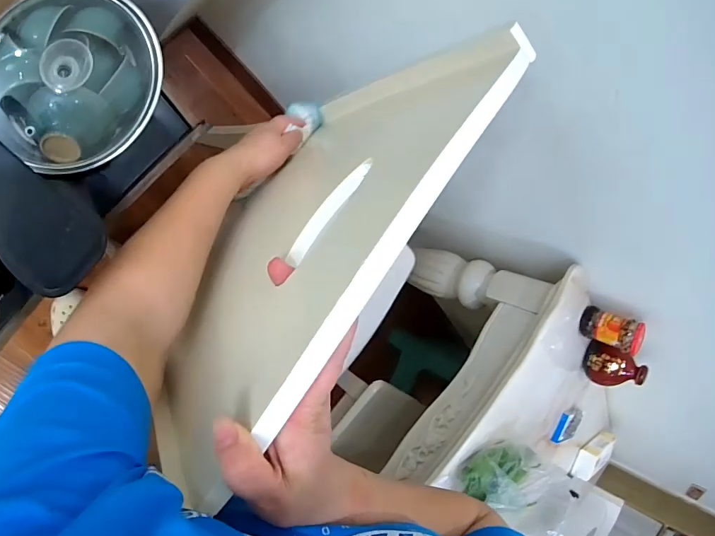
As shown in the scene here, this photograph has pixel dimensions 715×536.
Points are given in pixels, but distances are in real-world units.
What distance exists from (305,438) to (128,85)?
0.301 metres

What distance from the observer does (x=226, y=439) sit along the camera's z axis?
179 mm

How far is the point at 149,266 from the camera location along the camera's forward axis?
10.13 inches

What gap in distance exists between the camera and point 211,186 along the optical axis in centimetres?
34.2

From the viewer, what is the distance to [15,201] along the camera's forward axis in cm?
17.7

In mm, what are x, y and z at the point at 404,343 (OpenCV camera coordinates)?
(179, 280, 1606)

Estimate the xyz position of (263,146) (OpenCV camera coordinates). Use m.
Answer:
(-0.091, -0.120, 0.410)

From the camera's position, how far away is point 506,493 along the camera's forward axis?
0.611 meters

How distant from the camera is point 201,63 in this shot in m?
0.979

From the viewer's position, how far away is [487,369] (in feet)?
2.485

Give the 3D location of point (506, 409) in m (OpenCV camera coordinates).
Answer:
(0.270, 0.247, 0.714)

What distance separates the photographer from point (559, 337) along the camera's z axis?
769 millimetres

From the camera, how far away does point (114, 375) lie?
195mm
